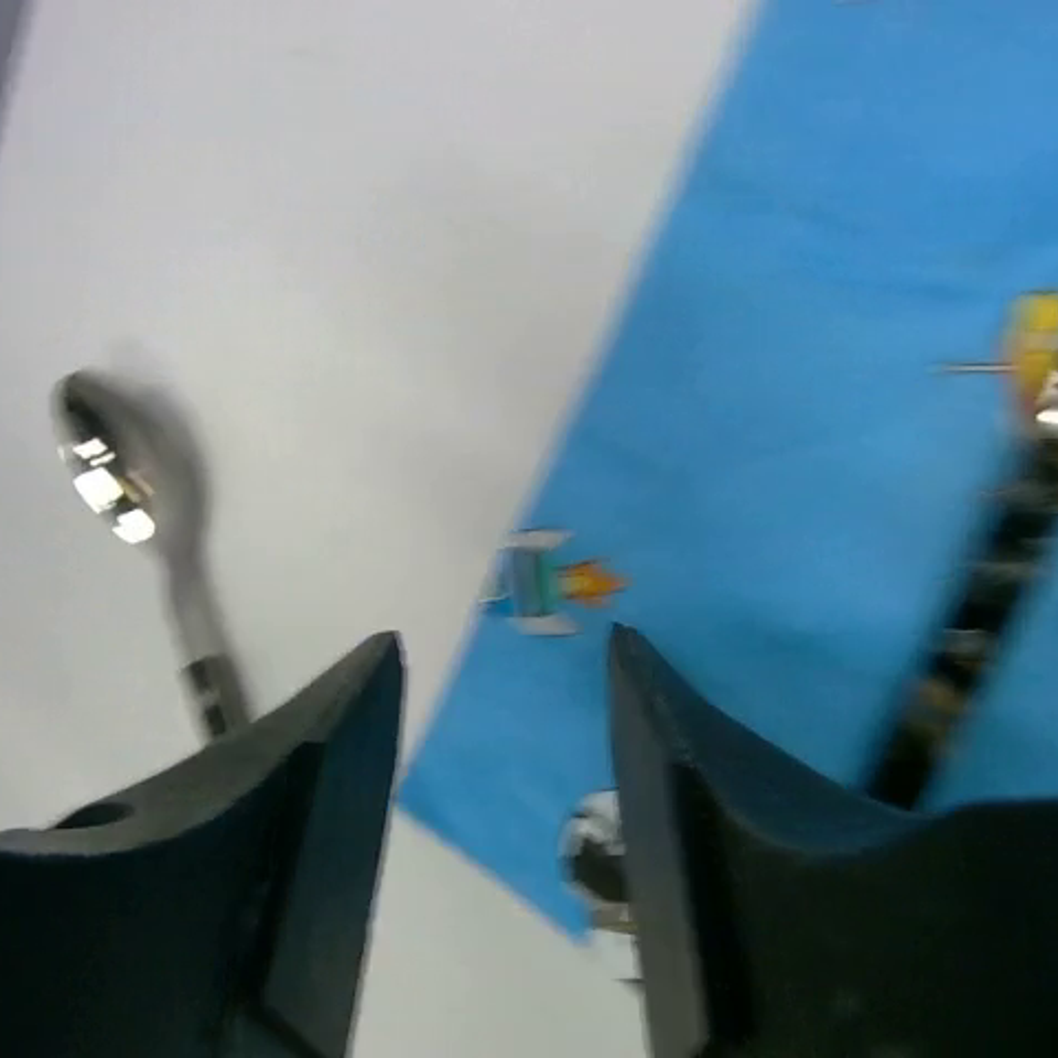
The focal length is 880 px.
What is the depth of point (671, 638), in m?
0.205
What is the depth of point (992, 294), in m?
0.168
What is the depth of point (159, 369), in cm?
28.6
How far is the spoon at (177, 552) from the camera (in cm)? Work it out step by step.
Real size ≈ 11.4 cm
Edges: (87, 371), (246, 689)
Apparent size = √((246 − 87)² + (689 − 371)²) = 356 px
Depth = focal length × real size / apparent size = 880 × 11.4 / 356 = 28.2 cm
